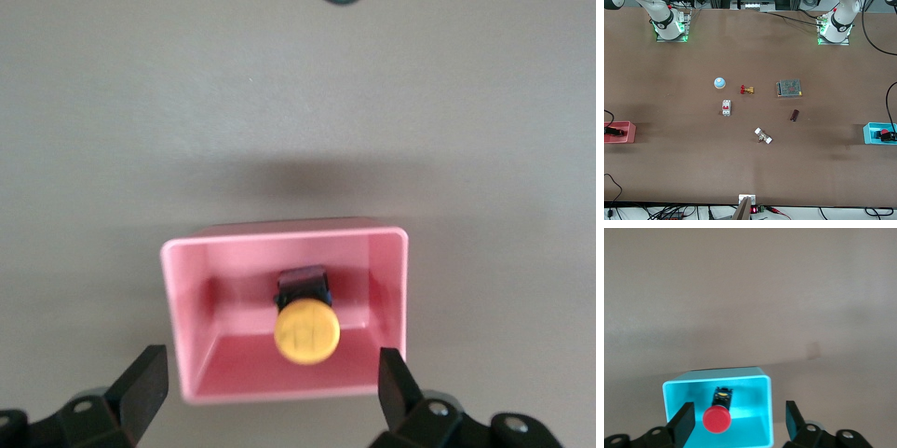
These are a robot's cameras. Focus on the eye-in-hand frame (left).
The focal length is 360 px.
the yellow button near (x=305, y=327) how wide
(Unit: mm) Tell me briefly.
From the image, the width of the yellow button near (x=305, y=327) is estimated at 36 mm.
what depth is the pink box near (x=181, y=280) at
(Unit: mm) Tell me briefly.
The z-distance from the camera to the pink box near (x=181, y=280) is 227 mm.
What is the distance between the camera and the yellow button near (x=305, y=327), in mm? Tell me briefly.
The camera sees the yellow button near (x=305, y=327) at a depth of 216 mm.
